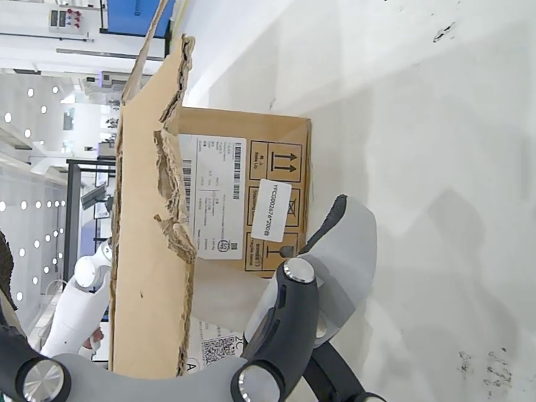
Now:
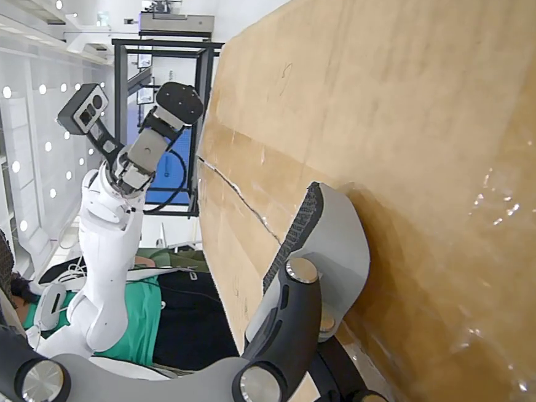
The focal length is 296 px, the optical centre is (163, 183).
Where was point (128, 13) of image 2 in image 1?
[89, 142]
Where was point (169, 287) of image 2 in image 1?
hidden
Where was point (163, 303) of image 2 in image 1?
hidden
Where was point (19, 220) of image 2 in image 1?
out of view
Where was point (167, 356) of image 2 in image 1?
out of view
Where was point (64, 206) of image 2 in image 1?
hidden
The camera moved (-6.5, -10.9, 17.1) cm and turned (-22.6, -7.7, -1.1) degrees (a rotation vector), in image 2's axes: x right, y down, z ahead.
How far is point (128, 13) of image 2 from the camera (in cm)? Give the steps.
Same point in image 1: (89, 142)
Lens distortion: small
With the camera's turn undone = (89, 142) rotated by (22.6, 7.7, 1.1) degrees = (125, 10)
Disparity in x = 125 - 128 = -3 px, too small to triangulate
Depth ≈ 481.8 cm
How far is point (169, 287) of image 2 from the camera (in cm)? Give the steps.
Same point in image 1: hidden, so can't triangulate
Depth ≈ 93.3 cm
